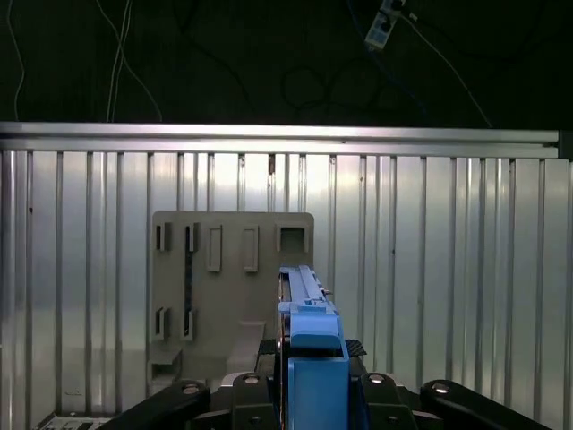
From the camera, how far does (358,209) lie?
1.538 feet

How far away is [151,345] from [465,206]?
1.481ft

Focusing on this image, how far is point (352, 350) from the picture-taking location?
0.480 feet

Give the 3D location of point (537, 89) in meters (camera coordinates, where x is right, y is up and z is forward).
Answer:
(0.944, 0.484, 1.309)

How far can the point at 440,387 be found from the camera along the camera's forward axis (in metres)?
0.111

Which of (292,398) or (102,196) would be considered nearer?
(292,398)

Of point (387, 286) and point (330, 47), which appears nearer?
point (387, 286)

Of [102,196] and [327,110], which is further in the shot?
[327,110]

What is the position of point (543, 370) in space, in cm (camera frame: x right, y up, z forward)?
(34.7, -20.2, 47.0)

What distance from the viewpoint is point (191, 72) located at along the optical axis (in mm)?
1301

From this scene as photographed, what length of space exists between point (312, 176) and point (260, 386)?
0.379 metres

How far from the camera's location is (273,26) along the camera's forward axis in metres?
1.290

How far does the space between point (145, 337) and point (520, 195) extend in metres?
0.533

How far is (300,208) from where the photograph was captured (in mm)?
469

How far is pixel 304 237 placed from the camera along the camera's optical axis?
42.5cm

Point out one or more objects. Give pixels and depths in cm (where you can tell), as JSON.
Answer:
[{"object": "holder plate", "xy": [233, 270], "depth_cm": 45.7}, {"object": "disk", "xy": [285, 336]}]

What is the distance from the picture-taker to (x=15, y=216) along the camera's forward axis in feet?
1.526

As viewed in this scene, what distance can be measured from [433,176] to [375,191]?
8.0 centimetres
